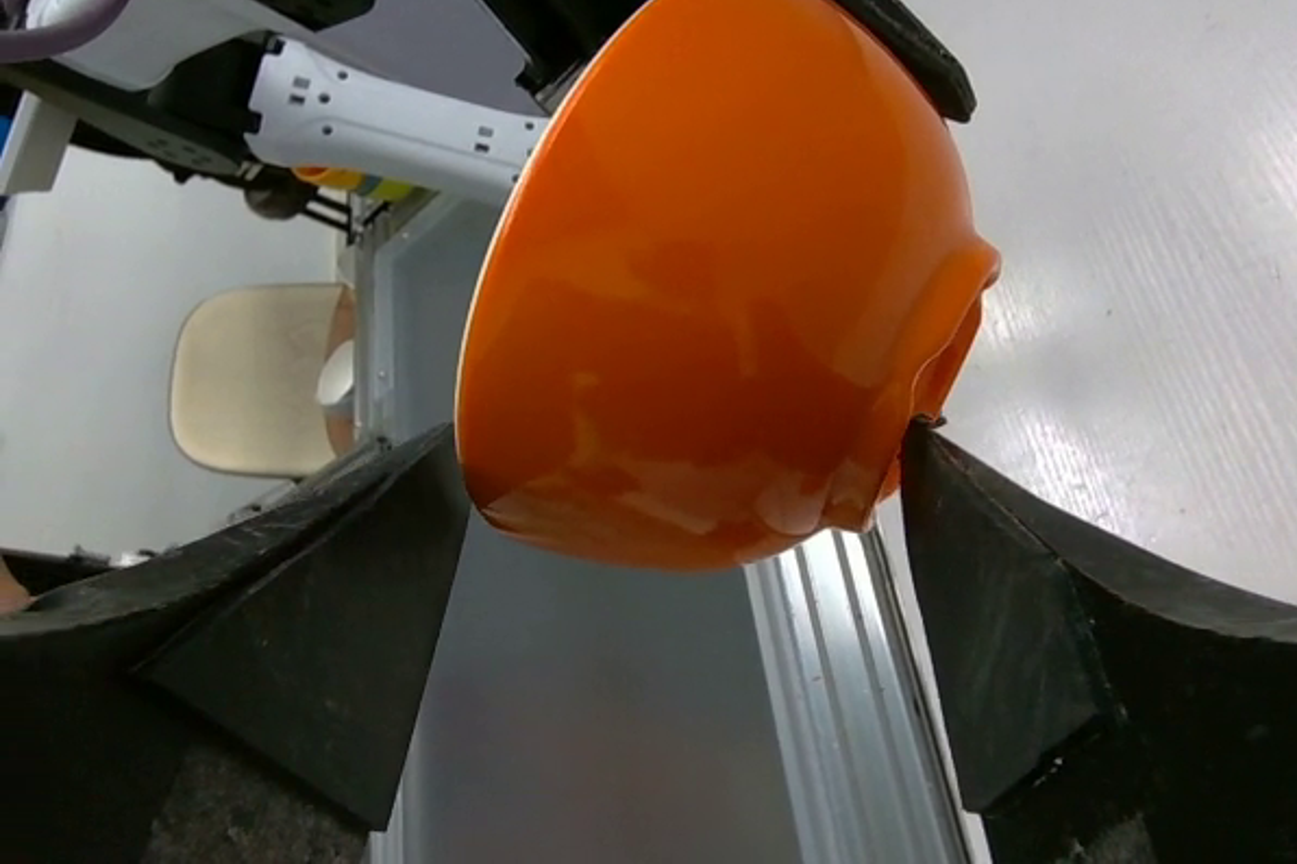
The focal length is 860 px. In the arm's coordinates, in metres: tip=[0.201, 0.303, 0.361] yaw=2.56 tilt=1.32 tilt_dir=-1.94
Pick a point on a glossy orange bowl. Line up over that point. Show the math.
Glossy orange bowl: at (736, 270)
Where the gripper would land: (682, 443)
Gap right in the image: about 0.033 m
Gap up in the image: about 0.013 m
Image right, in the arm's axes = (cos(yaw), sin(yaw)) = (cos(2.56), sin(2.56)) = (-0.836, 0.549)
Image up, in the arm's axes = (-sin(yaw), cos(yaw)) = (-0.549, -0.836)
Move = gap right * image right + gap up * image up = 0.033 * (-0.836, 0.549) + 0.013 * (-0.549, -0.836) = (-0.035, 0.007) m
New position = tip + move = (0.201, 0.303) + (-0.035, 0.007) = (0.166, 0.310) m
Length of the move = sqrt((-0.035)^2 + 0.007^2) = 0.036 m
Lined up already (within 0.02 m)? 0.036 >= 0.02, so no
